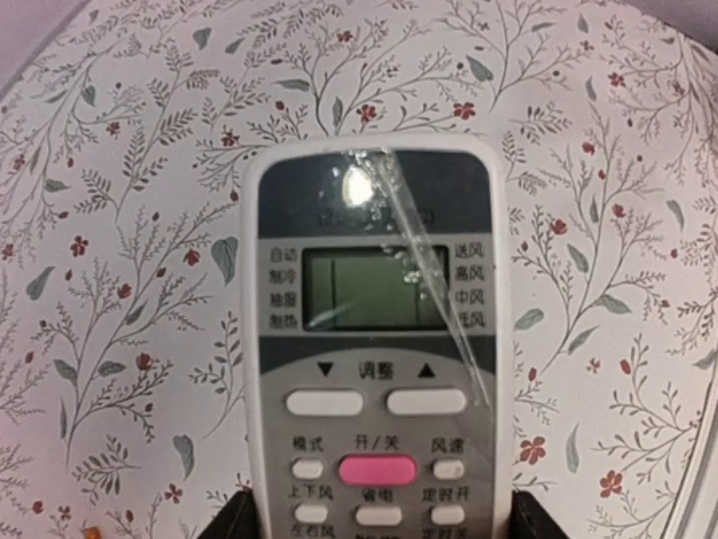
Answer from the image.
For this image, determine the depth of the slim rectangular remote control at (373,303).
=> I'd say 8.5 cm.
Find the distance between the surface at (152,490) and the camera.
=> Roughly 24.9 cm.
Tell me the distance between the camera and the surface at (190,34).
=> Somewhere near 37.4 cm.
Which of the surface at (190,495) and the surface at (83,7) is the camera farther from?
=> The surface at (83,7), I'd say.
Tell me the distance from the viewpoint to the surface at (523,330).
=> Roughly 27.8 cm.
